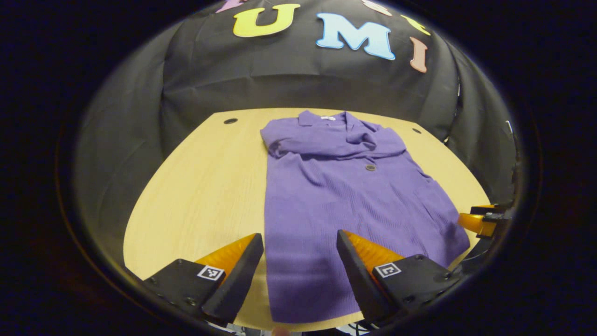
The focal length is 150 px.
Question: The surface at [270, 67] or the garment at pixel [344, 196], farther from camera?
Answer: the surface at [270, 67]

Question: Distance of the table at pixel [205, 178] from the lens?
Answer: 29.1 cm

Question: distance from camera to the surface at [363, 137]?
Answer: 37.6 cm

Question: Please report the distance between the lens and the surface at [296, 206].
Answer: 24.8 cm

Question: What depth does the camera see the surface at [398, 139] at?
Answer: 40.1 cm

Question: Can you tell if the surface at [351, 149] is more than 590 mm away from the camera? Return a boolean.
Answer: false

